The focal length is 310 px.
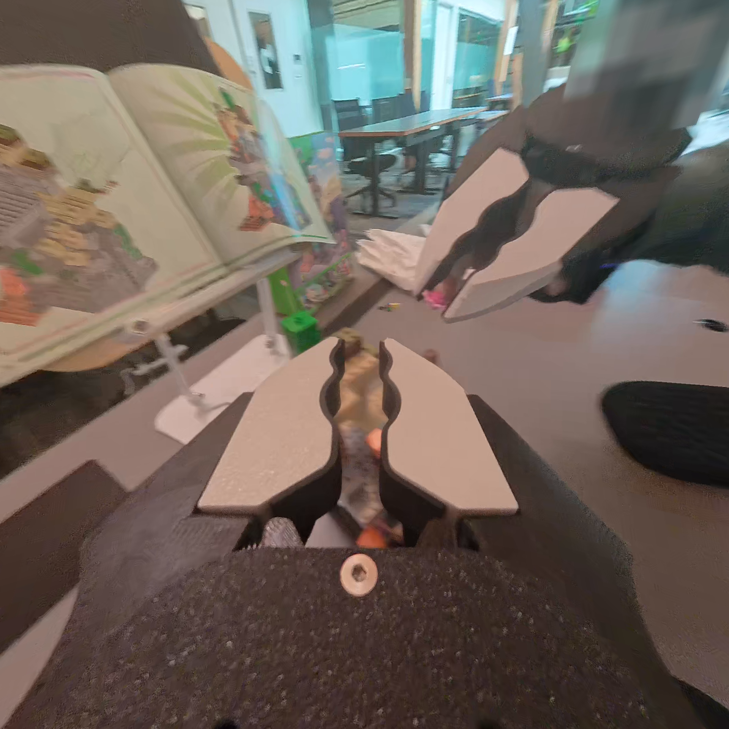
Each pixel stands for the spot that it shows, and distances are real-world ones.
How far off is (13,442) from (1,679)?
166.4 cm

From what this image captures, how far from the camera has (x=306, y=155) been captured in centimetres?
48.5

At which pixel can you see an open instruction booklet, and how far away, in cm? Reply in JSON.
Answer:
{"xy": [119, 189], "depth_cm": 25.1}

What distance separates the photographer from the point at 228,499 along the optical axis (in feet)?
0.209

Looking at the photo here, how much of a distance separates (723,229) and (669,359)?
0.310m

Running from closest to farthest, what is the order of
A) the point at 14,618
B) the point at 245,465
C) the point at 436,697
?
the point at 436,697, the point at 245,465, the point at 14,618

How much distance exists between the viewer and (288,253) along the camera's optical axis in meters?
0.366

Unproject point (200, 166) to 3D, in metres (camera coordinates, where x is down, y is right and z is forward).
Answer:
(-0.184, -0.152, 0.284)

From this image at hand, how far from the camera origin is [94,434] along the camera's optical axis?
15.56 inches

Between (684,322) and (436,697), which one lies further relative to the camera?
(684,322)

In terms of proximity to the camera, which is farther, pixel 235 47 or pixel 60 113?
pixel 235 47

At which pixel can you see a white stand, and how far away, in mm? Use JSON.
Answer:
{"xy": [209, 395], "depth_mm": 428}

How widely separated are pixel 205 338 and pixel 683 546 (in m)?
1.890

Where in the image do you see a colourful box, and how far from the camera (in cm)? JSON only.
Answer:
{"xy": [327, 252], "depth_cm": 58.4}

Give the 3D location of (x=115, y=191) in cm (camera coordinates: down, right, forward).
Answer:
(-14.1, -20.3, 25.0)

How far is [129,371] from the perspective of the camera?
160.6 cm

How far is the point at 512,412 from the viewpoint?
0.375 meters

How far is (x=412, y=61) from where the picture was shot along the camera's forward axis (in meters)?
4.381

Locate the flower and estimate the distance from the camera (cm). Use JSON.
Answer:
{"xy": [436, 298], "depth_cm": 15.5}

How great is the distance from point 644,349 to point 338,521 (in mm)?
484

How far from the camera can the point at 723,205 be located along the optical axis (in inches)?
7.30

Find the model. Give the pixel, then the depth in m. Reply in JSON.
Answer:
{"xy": [356, 378], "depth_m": 0.198}
